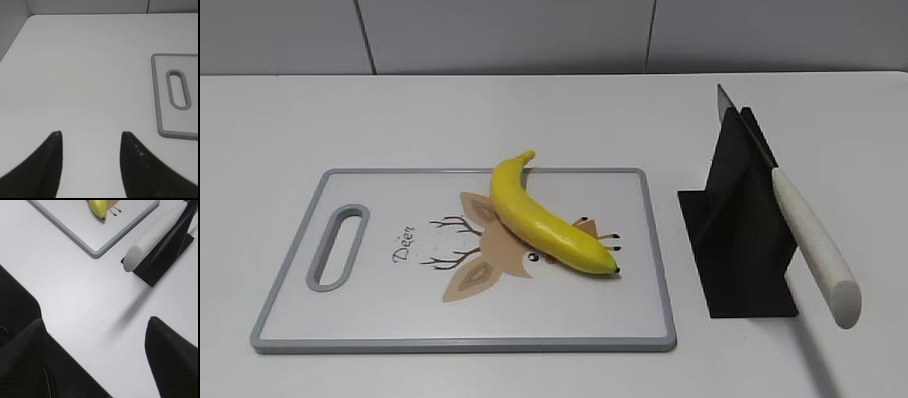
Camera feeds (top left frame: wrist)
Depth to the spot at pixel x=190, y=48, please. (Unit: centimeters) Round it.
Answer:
52 centimeters
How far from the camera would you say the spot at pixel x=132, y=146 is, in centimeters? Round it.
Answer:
10 centimeters
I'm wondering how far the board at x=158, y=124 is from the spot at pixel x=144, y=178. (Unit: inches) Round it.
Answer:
12 inches
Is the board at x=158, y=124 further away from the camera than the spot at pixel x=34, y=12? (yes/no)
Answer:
no
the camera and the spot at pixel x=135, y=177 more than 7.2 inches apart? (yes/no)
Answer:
no
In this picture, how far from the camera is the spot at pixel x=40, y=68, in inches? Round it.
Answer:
20 inches
